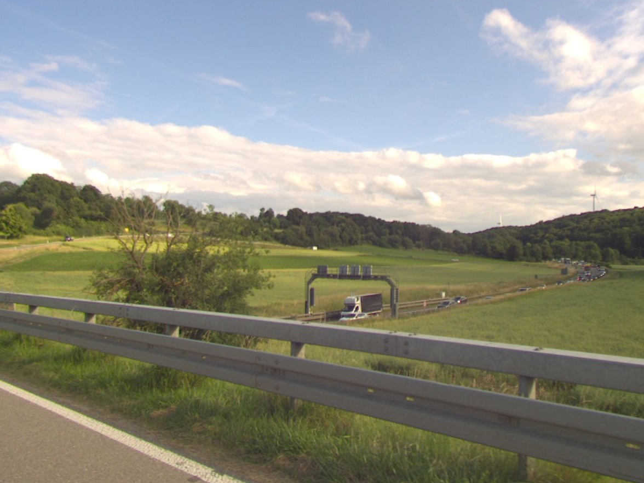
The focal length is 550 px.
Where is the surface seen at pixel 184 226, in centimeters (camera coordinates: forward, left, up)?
(2238, 554, 57)

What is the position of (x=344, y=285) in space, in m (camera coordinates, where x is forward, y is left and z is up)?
(69.06, -2.81, -5.32)

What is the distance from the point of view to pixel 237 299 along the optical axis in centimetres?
2201

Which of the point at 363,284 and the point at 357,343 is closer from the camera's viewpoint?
the point at 357,343

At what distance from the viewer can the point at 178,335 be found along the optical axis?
22.3 metres

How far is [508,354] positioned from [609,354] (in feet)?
22.8

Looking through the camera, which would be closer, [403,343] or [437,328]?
[403,343]

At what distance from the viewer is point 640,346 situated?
3834 cm

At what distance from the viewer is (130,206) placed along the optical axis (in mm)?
23270

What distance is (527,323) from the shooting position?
54823 mm

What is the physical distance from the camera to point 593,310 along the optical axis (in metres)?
67.8

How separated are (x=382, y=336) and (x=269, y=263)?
28.5 metres

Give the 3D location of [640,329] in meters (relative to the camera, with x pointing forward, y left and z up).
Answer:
(46.11, -27.61, -7.40)

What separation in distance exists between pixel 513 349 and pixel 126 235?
97.5 ft

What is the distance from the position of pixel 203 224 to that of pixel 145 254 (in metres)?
3.32

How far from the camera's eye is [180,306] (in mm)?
23300

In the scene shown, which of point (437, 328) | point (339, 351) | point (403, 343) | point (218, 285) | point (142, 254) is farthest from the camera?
point (437, 328)

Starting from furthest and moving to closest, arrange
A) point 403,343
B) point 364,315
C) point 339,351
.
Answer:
point 364,315 → point 403,343 → point 339,351

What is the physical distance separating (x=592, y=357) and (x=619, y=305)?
41.5m

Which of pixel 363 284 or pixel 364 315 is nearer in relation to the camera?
pixel 363 284

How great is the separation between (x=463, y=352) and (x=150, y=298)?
25.0m

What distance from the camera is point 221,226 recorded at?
73.3 ft

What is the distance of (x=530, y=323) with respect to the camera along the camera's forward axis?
179ft
